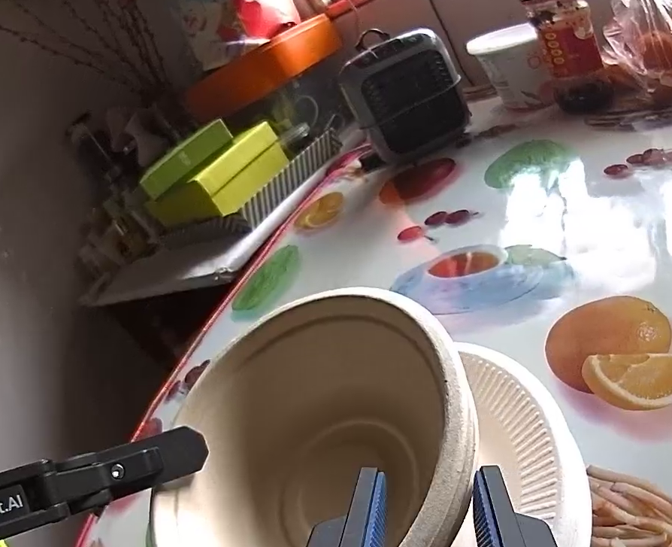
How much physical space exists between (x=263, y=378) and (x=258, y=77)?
2.157 feet

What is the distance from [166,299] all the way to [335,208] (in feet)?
2.430

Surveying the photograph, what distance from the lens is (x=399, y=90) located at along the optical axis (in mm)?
458

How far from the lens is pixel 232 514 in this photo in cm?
16.9

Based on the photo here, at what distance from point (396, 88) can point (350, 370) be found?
1.190 feet

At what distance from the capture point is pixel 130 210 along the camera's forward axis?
92.9cm

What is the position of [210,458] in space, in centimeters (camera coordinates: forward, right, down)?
(17.9, -5.6, 7.5)

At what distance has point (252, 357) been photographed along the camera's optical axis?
19.6cm

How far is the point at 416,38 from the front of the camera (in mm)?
435

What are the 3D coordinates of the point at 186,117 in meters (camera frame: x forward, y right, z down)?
(0.966, -0.344, -0.356)

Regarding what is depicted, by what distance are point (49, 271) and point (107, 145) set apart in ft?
1.126

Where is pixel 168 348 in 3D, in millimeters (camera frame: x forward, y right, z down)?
(1129, -435, 175)

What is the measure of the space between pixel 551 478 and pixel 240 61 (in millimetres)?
763

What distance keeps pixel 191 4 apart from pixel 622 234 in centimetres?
80.1

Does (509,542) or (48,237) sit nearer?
(509,542)

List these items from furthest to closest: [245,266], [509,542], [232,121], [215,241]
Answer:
[232,121]
[215,241]
[245,266]
[509,542]

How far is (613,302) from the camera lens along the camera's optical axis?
0.210m

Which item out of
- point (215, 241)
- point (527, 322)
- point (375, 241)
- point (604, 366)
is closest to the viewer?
point (604, 366)

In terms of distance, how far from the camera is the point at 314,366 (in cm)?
19.2

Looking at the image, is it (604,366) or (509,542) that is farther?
(604,366)

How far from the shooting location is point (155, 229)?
0.902 metres

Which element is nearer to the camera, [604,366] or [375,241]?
[604,366]

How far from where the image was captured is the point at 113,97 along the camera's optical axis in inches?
40.15
